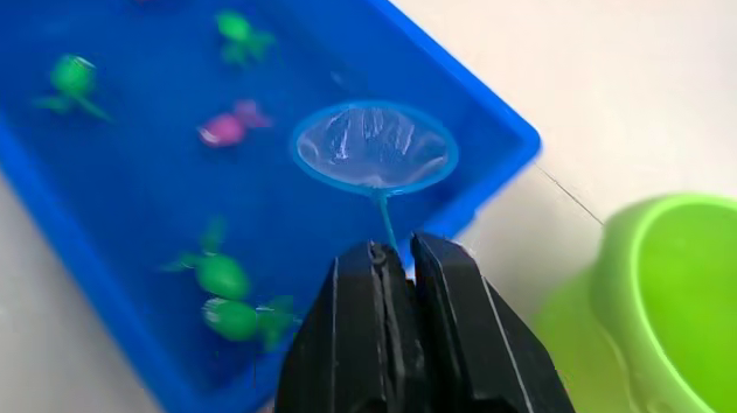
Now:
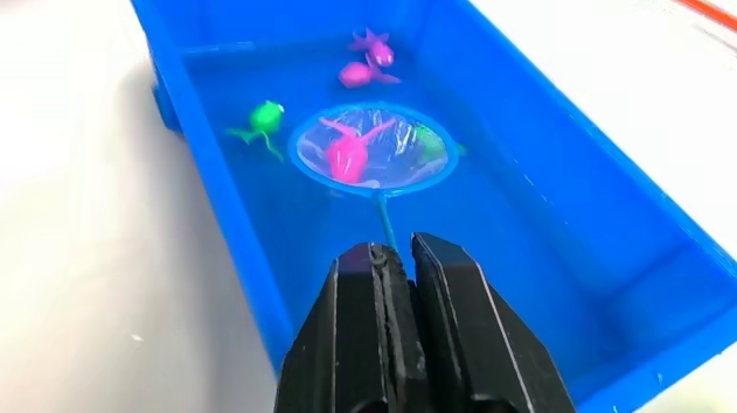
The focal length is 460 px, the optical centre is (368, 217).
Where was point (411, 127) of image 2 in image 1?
moved
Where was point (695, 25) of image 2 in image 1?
out of view
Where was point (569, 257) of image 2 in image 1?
hidden
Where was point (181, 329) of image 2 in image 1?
[52, 308]
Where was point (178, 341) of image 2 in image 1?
[51, 320]
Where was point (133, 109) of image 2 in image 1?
out of view
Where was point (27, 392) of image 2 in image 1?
out of view
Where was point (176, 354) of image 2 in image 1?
[53, 331]
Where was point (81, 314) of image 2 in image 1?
out of view
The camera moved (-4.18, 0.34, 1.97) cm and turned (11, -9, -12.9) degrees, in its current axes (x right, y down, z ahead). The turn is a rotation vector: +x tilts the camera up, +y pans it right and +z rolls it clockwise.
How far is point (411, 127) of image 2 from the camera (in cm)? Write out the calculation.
In image 1: it moved, so can't triangulate
Estimated depth ~ 25.0 cm
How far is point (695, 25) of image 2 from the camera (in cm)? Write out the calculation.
In image 1: out of view, so can't triangulate
Estimated depth ~ 53.2 cm
